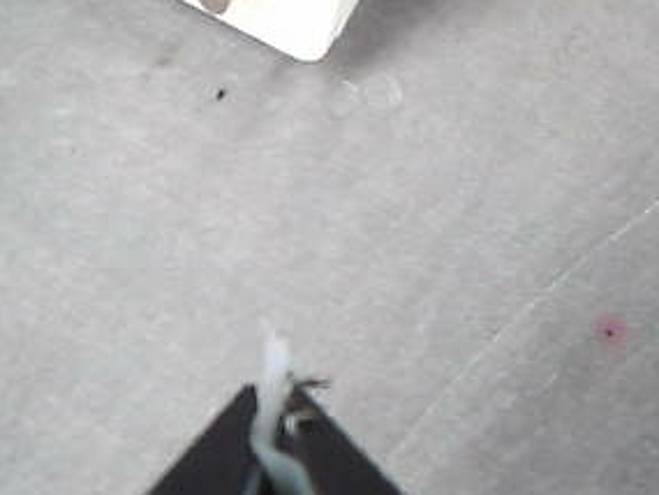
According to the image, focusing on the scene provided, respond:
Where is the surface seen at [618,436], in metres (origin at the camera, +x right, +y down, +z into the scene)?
(0.095, 0.062, 0.351)

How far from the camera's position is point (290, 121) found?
1.208 feet

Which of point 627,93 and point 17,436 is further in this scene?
point 627,93

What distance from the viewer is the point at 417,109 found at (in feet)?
1.24

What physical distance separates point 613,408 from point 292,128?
14.4 cm

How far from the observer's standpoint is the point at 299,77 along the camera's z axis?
0.38 metres

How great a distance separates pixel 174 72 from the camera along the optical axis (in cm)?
36.7

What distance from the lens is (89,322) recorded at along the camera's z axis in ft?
1.09

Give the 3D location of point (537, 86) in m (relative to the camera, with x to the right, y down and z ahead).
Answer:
(0.077, -0.060, 0.390)

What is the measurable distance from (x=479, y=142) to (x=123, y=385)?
153mm

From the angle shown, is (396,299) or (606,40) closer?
(396,299)

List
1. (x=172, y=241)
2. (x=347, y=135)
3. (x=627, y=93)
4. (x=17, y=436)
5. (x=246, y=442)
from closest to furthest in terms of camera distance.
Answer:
(x=246, y=442) < (x=17, y=436) < (x=172, y=241) < (x=347, y=135) < (x=627, y=93)

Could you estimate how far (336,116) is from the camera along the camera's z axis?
1.221ft

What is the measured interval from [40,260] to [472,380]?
148 mm

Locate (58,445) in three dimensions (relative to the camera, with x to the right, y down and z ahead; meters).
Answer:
(-0.083, 0.061, 0.319)

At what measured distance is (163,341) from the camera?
1.101 feet

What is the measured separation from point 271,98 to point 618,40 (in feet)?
0.45

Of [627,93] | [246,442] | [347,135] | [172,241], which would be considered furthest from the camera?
[627,93]

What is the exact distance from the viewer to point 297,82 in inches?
14.73

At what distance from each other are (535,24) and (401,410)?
0.16 metres

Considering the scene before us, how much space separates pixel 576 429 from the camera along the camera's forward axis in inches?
13.76

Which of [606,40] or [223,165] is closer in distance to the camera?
[223,165]

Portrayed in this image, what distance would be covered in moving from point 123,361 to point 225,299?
0.127ft
